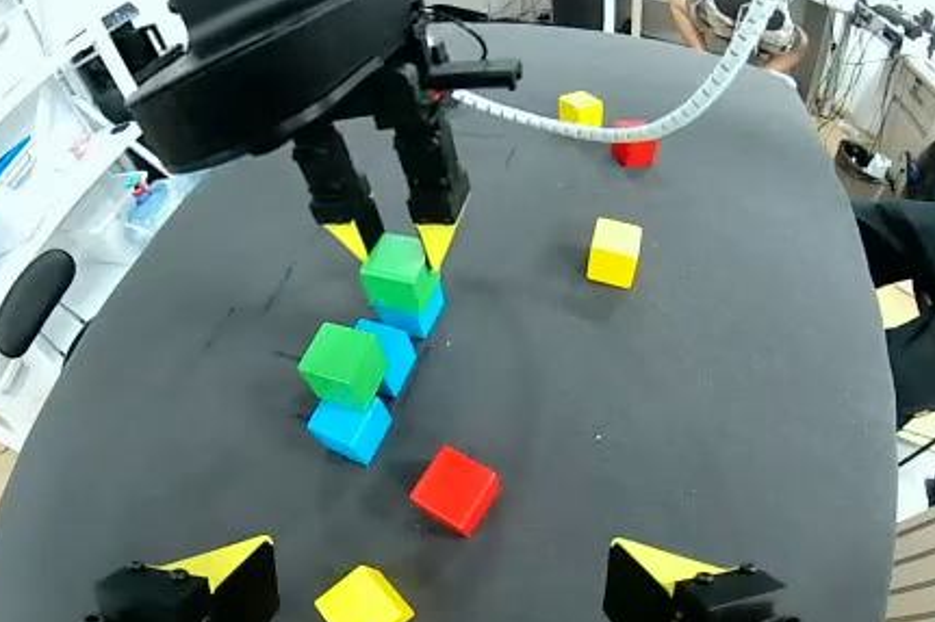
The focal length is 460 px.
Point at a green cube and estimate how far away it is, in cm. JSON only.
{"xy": [343, 363], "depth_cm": 21.3}
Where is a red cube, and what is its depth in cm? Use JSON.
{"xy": [454, 488], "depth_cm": 20.5}
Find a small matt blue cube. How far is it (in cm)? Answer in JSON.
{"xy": [348, 432], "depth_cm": 22.6}
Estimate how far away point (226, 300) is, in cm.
33.3
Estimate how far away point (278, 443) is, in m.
0.264
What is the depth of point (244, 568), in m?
0.087
